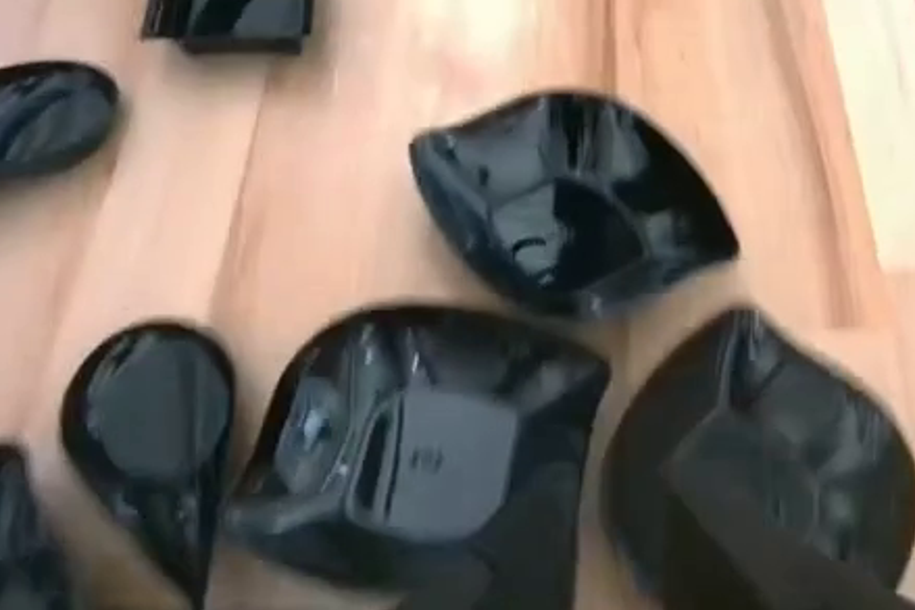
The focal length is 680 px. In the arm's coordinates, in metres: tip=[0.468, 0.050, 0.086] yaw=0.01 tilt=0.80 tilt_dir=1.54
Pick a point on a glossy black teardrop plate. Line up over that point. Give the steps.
Glossy black teardrop plate: at (570, 200)
Spot straight below the gripper: (581, 576)
Gap right in the image ≈ -0.004 m
Gap up in the image ≈ 0.112 m
Image right, in the arm's axes = (cos(yaw), sin(yaw)) = (cos(0.01), sin(0.01)) = (1.000, 0.010)
Image up, in the arm's axes = (-sin(yaw), cos(yaw)) = (-0.010, 1.000)
Move = gap right × image right + gap up × image up = -0.004 × (1.000, 0.010) + 0.112 × (-0.010, 1.000) = (-0.005, 0.112) m
New position = tip + move = (0.468, 0.050) + (-0.005, 0.112) = (0.463, 0.162) m
Distance to move = √((-0.005)² + 0.112²) = 0.112 m
Lined up to begin with (within 0.02 m)? 0.112 ≥ 0.02, so no
